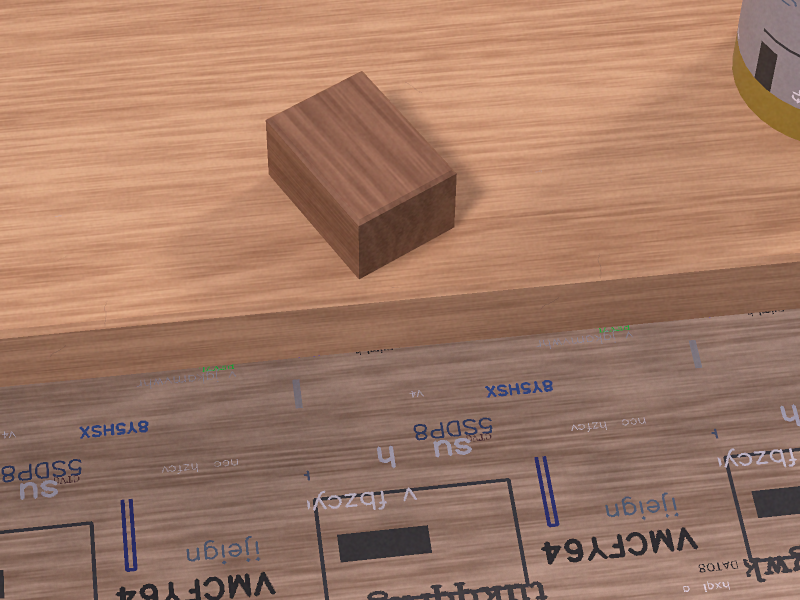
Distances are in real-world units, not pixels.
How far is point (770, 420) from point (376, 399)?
0.299 meters

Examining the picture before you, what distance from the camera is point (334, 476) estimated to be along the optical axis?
1.736m

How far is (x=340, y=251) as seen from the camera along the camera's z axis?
74.2 cm

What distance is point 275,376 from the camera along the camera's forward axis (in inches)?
70.43

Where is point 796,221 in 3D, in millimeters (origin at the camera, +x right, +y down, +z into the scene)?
(129, -25, 757)

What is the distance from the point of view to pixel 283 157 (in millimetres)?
746

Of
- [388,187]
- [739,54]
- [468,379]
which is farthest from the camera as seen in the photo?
[468,379]

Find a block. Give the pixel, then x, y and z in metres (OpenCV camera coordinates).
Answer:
[361, 174], at (-0.012, -0.039, 0.728)

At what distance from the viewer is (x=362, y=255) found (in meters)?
0.731

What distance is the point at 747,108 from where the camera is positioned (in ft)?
2.579

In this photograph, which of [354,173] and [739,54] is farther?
[739,54]

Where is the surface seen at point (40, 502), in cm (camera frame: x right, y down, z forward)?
(-26.5, 14.9, 172.0)

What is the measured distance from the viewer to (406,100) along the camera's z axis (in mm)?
787

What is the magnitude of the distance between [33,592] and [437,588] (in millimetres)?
290

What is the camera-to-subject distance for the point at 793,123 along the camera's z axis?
773 millimetres

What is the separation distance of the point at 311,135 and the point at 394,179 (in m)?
0.032

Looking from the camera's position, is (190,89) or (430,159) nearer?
(430,159)

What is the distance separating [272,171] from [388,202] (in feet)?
0.182
